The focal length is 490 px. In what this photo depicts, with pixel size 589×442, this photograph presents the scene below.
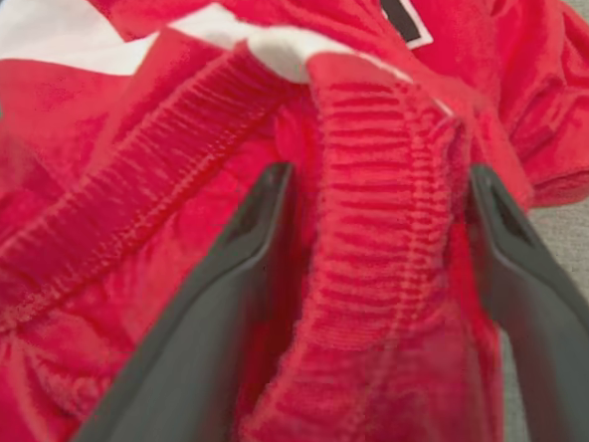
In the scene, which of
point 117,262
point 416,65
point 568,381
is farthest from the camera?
point 117,262

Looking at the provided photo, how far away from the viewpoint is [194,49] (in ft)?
0.404

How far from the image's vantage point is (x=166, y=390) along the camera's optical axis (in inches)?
2.68

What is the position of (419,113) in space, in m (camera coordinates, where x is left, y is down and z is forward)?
(-0.024, -0.020, 0.089)

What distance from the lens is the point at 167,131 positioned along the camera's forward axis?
12.0cm

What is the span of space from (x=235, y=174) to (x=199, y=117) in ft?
0.054

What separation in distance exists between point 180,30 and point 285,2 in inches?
1.17

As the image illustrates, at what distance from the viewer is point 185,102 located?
11.7 cm

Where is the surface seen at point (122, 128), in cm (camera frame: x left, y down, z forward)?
(4.3, -2.4, 12.7)

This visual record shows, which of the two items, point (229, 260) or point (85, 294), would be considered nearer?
point (229, 260)

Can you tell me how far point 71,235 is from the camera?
125 mm

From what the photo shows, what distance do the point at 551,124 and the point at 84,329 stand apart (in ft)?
0.437

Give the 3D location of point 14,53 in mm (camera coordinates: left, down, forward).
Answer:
(79, -47, 141)

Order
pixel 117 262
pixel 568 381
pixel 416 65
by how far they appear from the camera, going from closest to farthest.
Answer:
pixel 568 381 < pixel 416 65 < pixel 117 262

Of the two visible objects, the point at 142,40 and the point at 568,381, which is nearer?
the point at 568,381

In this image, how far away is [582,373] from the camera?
0.208 feet

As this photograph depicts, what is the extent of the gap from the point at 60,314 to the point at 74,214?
0.086 feet

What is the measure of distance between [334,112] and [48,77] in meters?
0.091

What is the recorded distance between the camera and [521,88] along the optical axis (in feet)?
0.398

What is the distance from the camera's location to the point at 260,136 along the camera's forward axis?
0.403ft

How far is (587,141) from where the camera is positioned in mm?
130

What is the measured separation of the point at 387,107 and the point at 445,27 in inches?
1.67

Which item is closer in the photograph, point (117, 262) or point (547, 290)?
point (547, 290)
